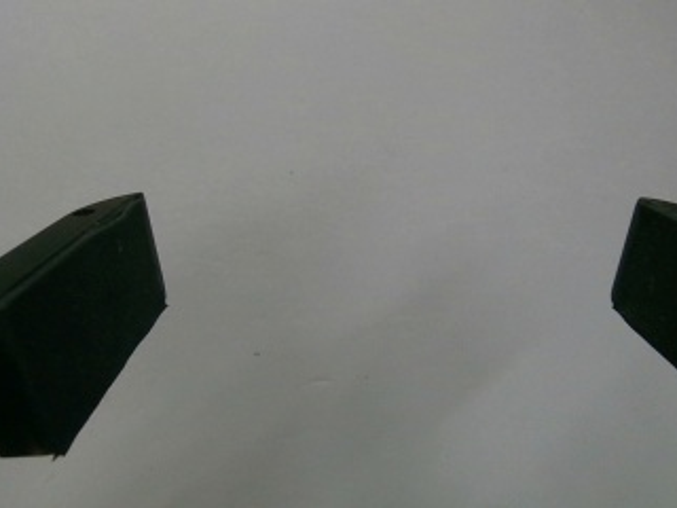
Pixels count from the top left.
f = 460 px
Input: Please give distance of pixel [212, 276] from pixel [62, 144]. Answer in m. A rough figure will do. Answer in a sentence.
Output: Pixel [62, 144] lies at a distance from pixel [212, 276] of about 0.11m.
Input: Distance of pixel [147, 115] from the lens in m? A rough figure will do. Answer in a sentence.
Output: In camera coordinates, pixel [147, 115] has a depth of 0.23m.
Input: Which has the lower depth value, pixel [212, 276] or pixel [62, 144]? Answer in a sentence.
Output: When pixel [212, 276] and pixel [62, 144] are compared by distance to the camera, the closer is pixel [212, 276].
Input: Hey, which is nearer the camera, pixel [430, 45] or pixel [284, 155]? Answer in a sentence.
Output: In this photo, of pixel [430, 45] and pixel [284, 155], the one closer to the camera is pixel [284, 155].
Input: Which lies at the greater depth: pixel [572, 367] or pixel [458, 147]? Answer in a sentence.
Output: In this photo, of pixel [572, 367] and pixel [458, 147], the more distant one is pixel [458, 147].
